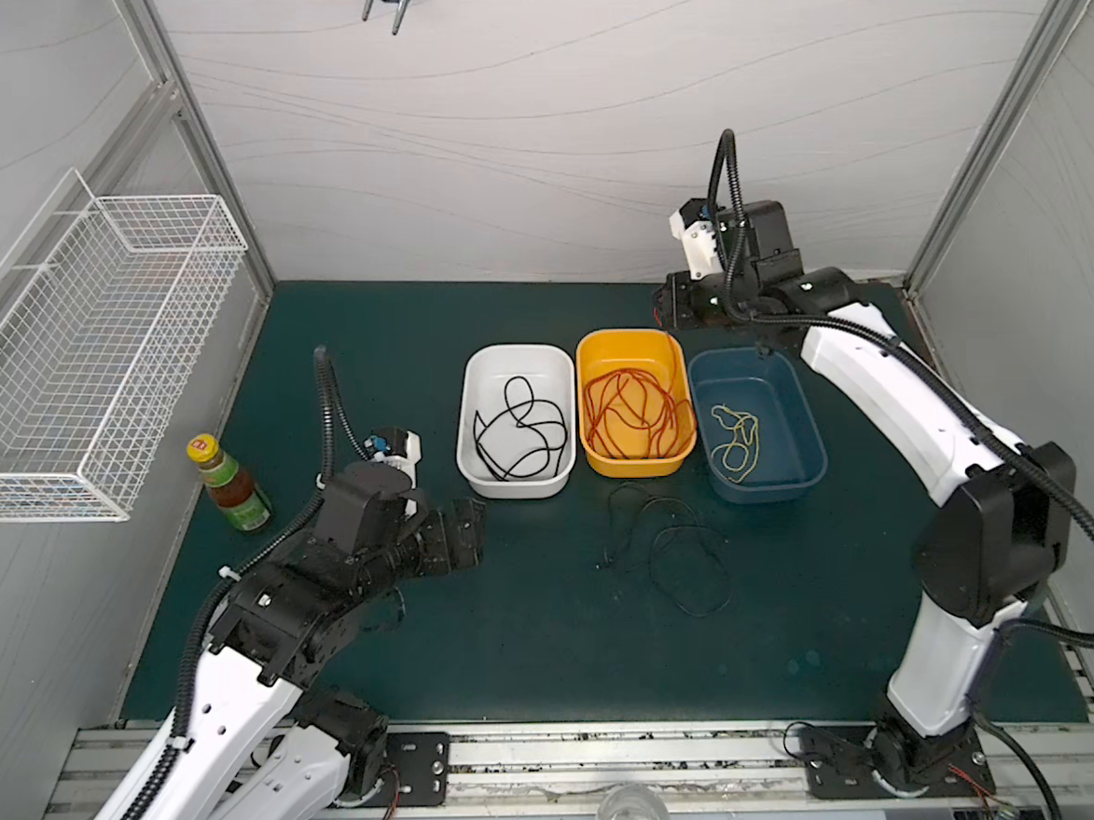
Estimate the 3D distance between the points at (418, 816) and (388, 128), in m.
0.889
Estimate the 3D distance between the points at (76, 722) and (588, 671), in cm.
58.3
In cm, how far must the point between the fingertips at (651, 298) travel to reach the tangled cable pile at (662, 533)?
31.8
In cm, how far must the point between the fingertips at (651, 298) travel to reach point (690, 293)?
11.2
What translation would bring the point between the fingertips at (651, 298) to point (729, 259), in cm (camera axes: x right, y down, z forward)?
5.5, -2.6, -18.6
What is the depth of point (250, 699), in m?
0.458
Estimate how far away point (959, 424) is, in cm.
51.5
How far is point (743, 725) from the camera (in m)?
0.786
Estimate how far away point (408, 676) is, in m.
0.820
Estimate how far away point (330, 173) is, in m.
1.081
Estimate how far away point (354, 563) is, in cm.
53.0
